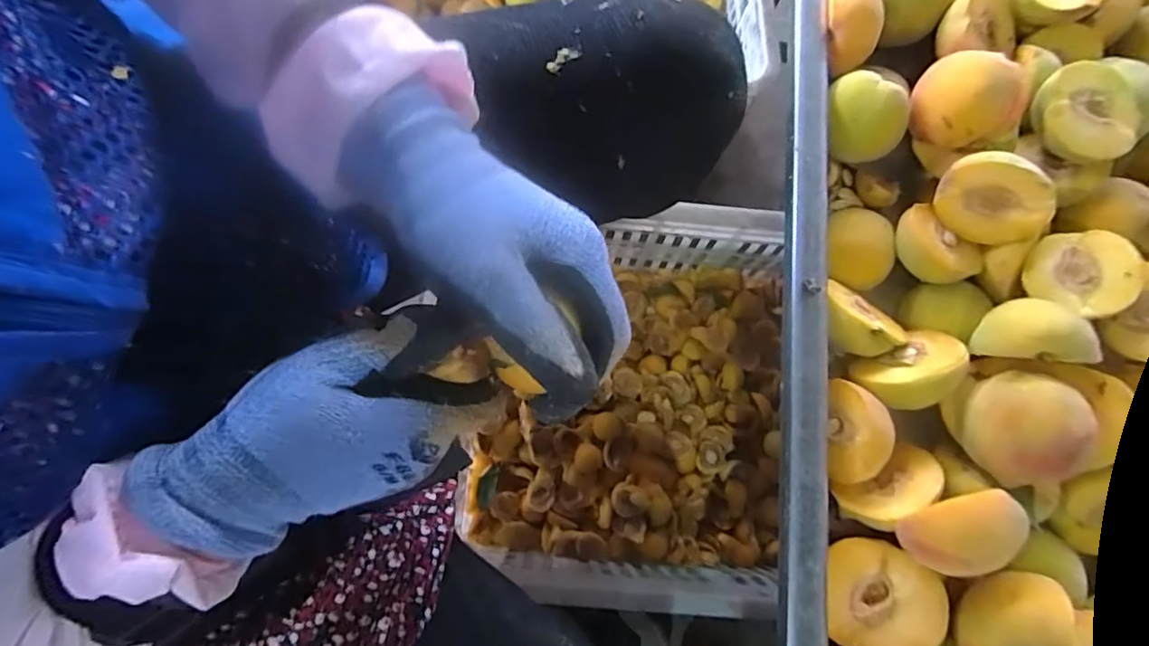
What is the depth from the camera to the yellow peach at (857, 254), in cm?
37.7
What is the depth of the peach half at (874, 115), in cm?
37.8
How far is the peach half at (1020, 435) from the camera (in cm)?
31.3
